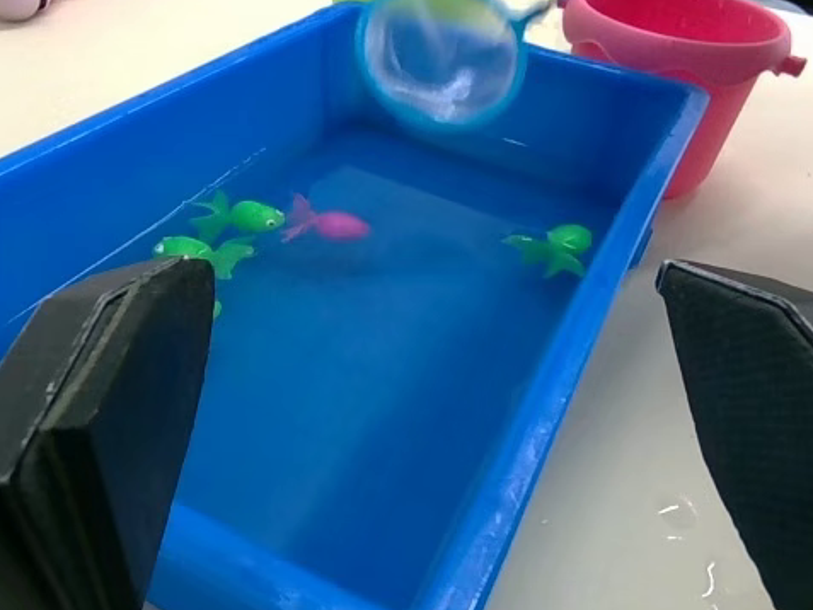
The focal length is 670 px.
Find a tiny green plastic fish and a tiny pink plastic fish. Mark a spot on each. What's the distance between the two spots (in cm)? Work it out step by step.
Tiny green plastic fish: pixel (556, 251), depth ≈ 29.1 cm
Tiny pink plastic fish: pixel (336, 225), depth ≈ 29.9 cm
Difference across the image ≈ 9.7 cm
Depth difference = 29.9 - 29.1 = 0.8 cm
Distance = sqrt(difference across the image^2 + depth difference^2) = sqrt(9.7^2 + 0.8^2) = 9.7 cm
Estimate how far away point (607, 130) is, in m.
0.30
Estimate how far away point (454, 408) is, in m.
0.23
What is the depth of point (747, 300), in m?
0.08
